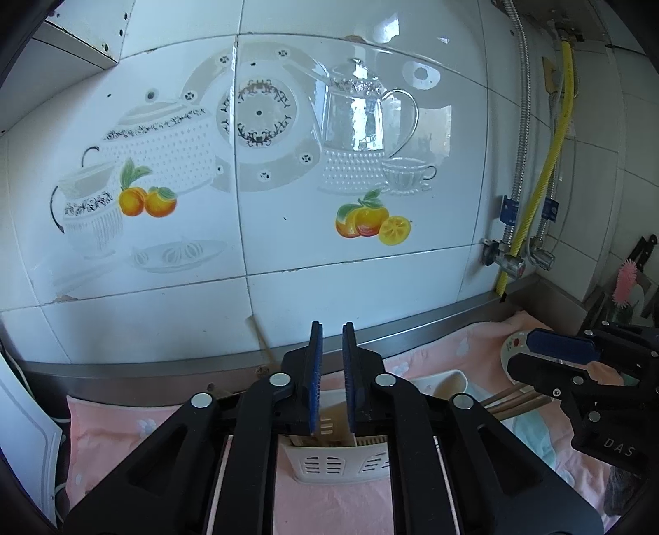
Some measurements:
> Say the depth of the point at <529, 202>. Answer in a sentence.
The distance between the lens and the point at <529, 202> is 36.8cm.
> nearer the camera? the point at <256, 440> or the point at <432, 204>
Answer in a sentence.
Between the point at <256, 440> and the point at <432, 204>, the one closer to the camera is the point at <256, 440>.
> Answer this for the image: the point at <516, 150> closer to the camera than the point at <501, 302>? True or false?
true
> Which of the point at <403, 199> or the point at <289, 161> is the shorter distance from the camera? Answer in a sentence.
From the camera's viewpoint, the closer of the point at <403, 199> and the point at <289, 161> is the point at <289, 161>.
